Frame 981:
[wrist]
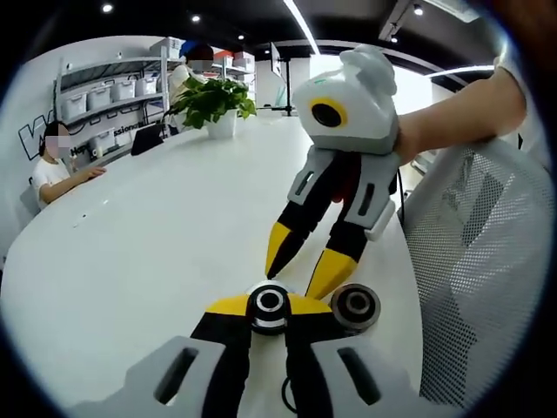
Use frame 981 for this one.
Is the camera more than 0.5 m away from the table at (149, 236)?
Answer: no
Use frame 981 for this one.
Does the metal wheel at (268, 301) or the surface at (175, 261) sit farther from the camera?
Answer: the surface at (175, 261)
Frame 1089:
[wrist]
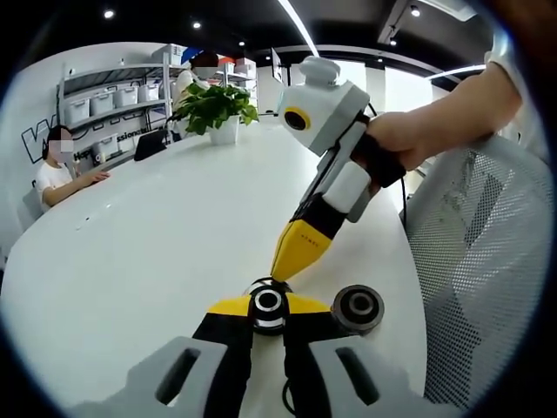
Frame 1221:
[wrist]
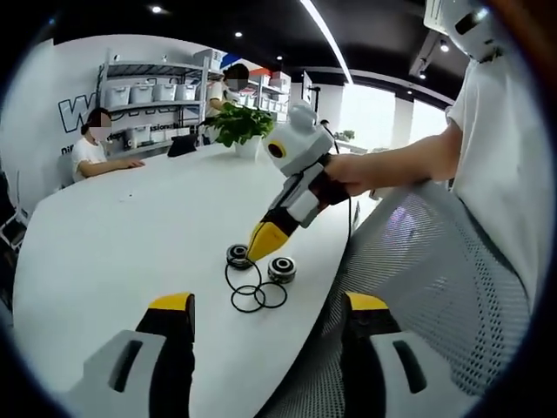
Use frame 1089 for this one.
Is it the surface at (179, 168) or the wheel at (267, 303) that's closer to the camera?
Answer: the wheel at (267, 303)
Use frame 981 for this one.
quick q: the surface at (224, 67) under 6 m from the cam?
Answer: yes
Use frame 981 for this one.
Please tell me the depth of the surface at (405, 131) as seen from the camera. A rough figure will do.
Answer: approx. 0.14 m
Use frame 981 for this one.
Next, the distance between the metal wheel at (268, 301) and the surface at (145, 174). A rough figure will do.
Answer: approx. 0.50 m
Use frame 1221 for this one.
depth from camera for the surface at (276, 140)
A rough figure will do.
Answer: approx. 0.21 m
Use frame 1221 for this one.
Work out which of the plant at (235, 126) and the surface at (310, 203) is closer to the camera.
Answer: the surface at (310, 203)
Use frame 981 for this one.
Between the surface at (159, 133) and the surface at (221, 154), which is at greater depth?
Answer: the surface at (159, 133)
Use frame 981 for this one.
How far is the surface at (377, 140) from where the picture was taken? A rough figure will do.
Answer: approx. 0.11 m
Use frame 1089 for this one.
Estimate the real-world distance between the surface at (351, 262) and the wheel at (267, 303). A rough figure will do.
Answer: approx. 0.10 m
